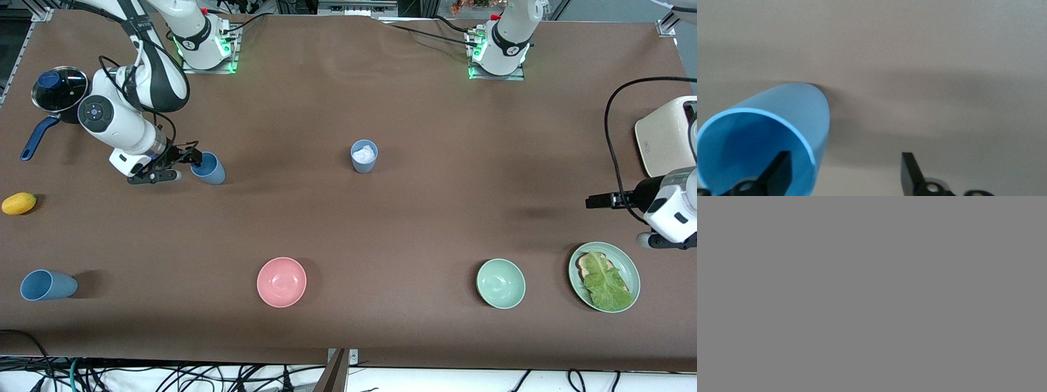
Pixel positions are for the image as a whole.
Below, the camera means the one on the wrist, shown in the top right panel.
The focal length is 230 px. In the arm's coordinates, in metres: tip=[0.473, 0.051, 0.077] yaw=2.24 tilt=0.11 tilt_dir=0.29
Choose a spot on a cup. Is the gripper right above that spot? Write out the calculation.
Cup: pixel (766, 148)
Where the gripper would land: (855, 117)
Error right in the picture ≈ -0.075 m
Error up in the picture ≈ -0.009 m
Picture right, in the arm's axes = (cos(yaw), sin(yaw)) = (cos(2.24), sin(2.24)) = (-0.620, 0.784)
Picture up, in the arm's axes = (-sin(yaw), cos(yaw)) = (-0.784, -0.620)
Move = error right × picture right + error up × picture up = -0.075 × (-0.620, 0.784) + (-0.009) × (-0.784, -0.620) = (0.054, -0.053) m
New position = tip + move = (0.473, 0.051) + (0.054, -0.053) = (0.527, -0.002) m
Length of the move = √(0.054² + (-0.053)²) = 0.076 m
Lined up (within 0.02 m)? 0.076 ≥ 0.02, so no
